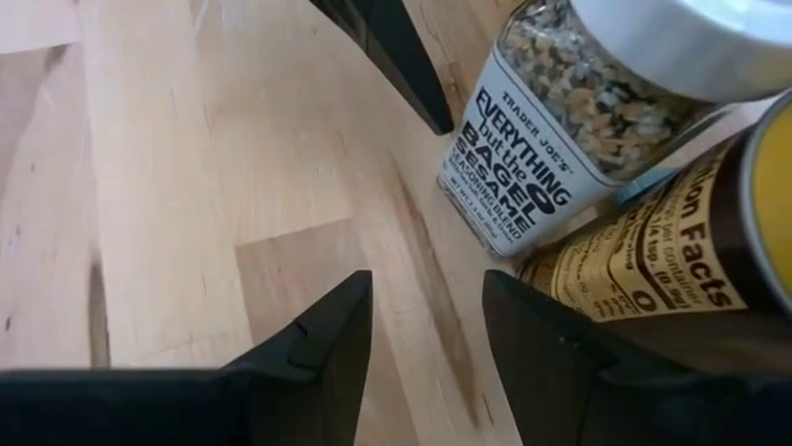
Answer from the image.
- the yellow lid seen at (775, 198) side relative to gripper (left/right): Right.
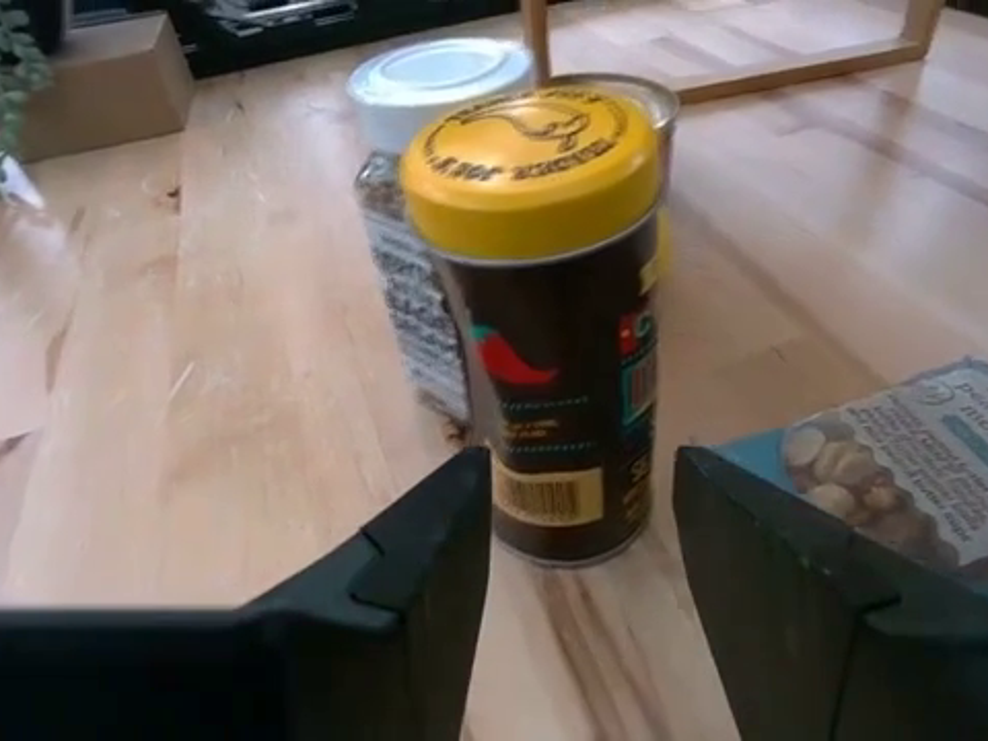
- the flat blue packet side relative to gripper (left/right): Right.
